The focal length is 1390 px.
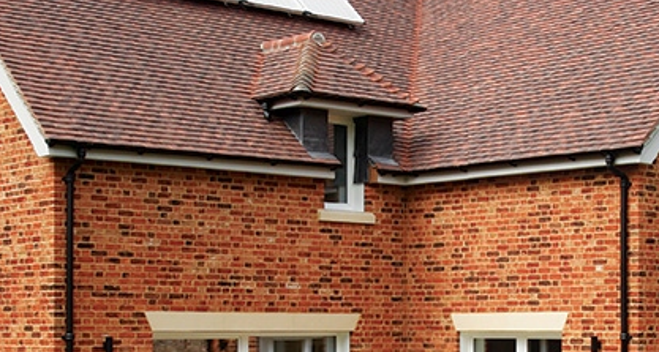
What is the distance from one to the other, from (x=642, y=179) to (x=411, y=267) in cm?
366

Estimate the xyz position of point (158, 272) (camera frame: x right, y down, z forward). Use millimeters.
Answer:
(-1901, 1077, 15600)

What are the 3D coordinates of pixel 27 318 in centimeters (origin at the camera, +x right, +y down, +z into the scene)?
(-325, 154, 1514)

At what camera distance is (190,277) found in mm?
15849

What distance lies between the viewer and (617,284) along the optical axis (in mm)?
15270

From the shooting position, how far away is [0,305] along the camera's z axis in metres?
15.6

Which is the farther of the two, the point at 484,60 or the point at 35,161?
the point at 484,60

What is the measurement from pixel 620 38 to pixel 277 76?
14.3 ft

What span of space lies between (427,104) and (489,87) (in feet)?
2.97

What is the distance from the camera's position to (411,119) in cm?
1867

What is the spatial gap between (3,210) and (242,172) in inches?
107

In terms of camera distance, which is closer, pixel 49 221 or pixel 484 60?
pixel 49 221

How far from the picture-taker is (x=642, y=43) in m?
17.1

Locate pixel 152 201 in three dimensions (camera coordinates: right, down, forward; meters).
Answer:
(-1.97, 0.28, 15.59)

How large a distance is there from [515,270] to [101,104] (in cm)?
515

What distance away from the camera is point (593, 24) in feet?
60.7

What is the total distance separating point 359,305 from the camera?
56.9 ft

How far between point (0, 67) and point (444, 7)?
8779 millimetres

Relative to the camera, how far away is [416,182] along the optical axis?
57.6 feet

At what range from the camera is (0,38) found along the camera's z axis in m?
16.0

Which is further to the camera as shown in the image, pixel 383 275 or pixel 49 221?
pixel 383 275
